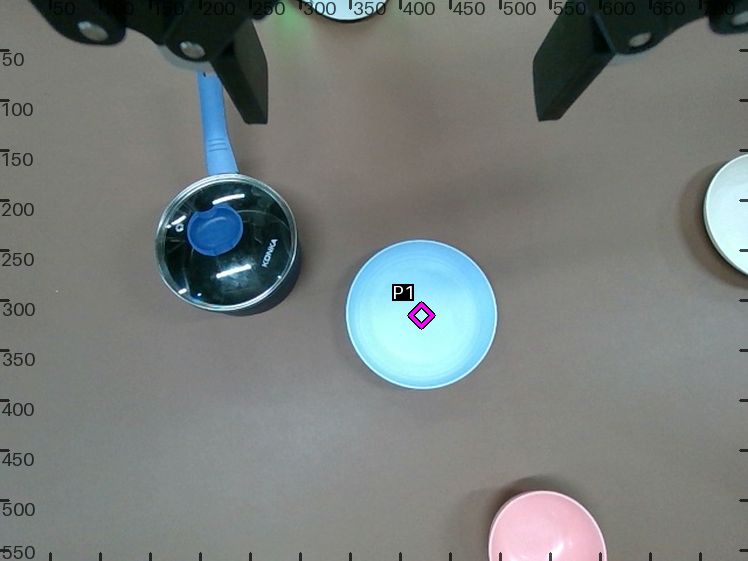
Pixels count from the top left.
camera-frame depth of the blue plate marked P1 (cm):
61.5
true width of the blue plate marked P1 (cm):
20.0
